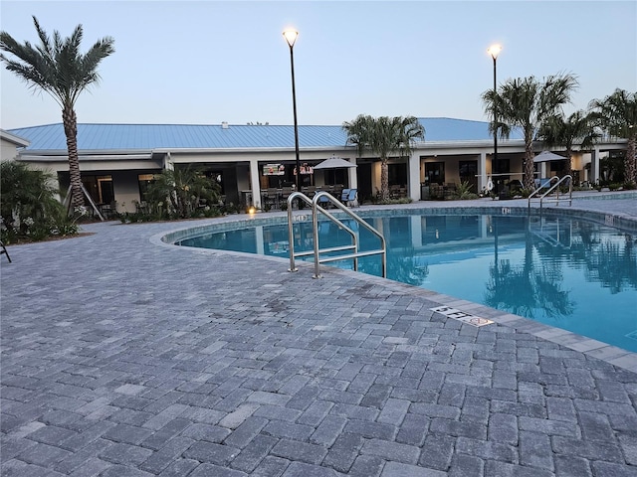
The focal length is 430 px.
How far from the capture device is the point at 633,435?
1.98 metres

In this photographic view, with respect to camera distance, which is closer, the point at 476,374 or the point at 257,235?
the point at 476,374

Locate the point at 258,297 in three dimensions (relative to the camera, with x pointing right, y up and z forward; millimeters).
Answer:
(-690, -679, 4910)

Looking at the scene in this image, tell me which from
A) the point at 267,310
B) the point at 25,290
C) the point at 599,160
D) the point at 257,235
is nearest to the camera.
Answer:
the point at 267,310

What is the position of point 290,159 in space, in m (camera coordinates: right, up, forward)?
(-1.35, 3.78, 20.45)

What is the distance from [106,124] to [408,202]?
60.7 feet

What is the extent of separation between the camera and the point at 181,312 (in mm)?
4469

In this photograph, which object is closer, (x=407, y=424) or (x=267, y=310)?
(x=407, y=424)

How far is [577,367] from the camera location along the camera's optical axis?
2678 mm

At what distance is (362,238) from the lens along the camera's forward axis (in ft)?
41.2

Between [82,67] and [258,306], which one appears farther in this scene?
[82,67]

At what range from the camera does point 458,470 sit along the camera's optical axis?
71.4 inches

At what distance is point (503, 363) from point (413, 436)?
1066 mm

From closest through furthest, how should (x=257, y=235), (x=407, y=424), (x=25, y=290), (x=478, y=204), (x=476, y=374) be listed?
(x=407, y=424) → (x=476, y=374) → (x=25, y=290) → (x=257, y=235) → (x=478, y=204)

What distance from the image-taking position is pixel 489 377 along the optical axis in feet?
8.64

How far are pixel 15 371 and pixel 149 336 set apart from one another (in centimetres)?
98

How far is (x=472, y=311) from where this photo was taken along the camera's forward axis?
3.95 m

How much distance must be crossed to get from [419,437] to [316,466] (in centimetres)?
52

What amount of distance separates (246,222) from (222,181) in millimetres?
9152

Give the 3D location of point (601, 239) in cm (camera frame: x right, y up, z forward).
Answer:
(630, -3, 952)

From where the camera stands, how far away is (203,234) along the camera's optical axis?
1462 cm

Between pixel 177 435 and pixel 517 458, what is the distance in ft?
5.35

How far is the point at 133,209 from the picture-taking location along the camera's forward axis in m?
21.9
